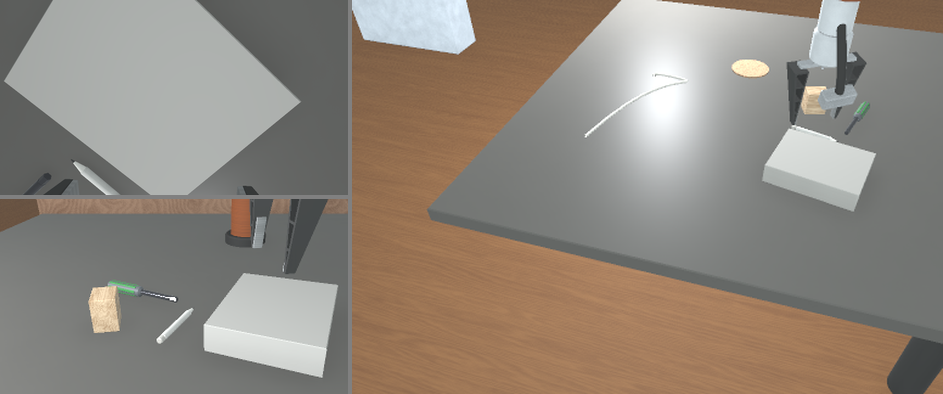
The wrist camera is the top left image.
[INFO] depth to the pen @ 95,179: 22.7cm
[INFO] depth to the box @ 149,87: 15.8cm
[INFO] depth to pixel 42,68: 16.2cm
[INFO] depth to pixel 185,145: 17.0cm
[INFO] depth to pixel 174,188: 18.3cm
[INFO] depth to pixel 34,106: 21.6cm
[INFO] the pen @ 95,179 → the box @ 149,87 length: 13.0cm
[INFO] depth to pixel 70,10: 14.6cm
